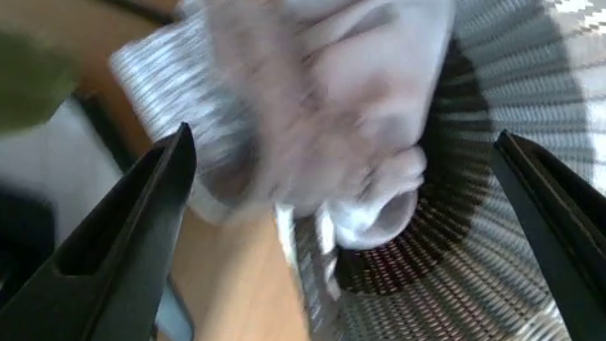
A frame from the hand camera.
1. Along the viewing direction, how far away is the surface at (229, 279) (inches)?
Estimated at 24.6 inches.
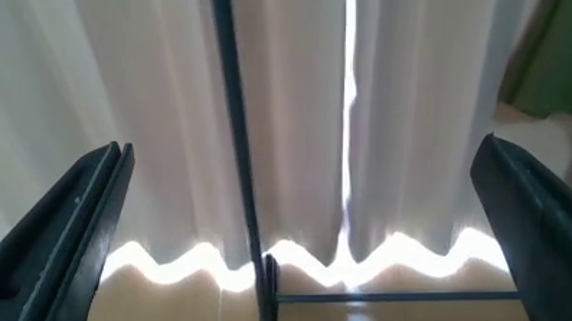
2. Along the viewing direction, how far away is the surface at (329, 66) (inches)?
Estimated at 29.2 inches.
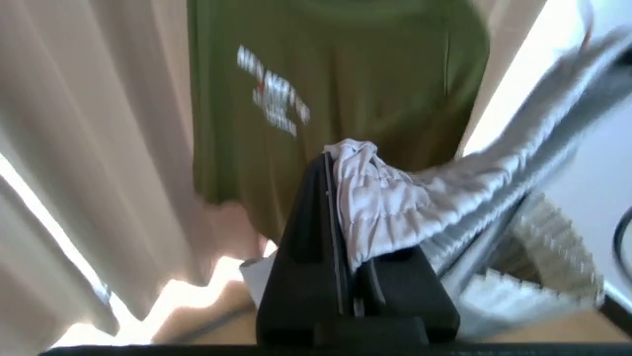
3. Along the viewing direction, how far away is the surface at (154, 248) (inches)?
Estimated at 31.5 inches.
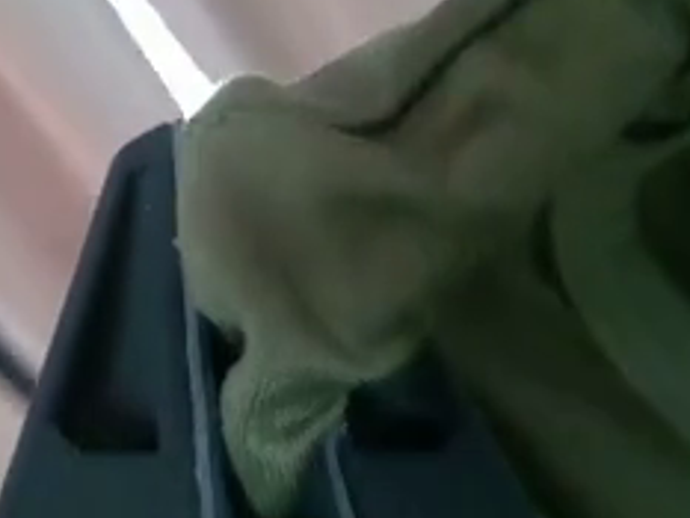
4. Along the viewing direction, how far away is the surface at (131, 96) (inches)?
Estimated at 25.2 inches.
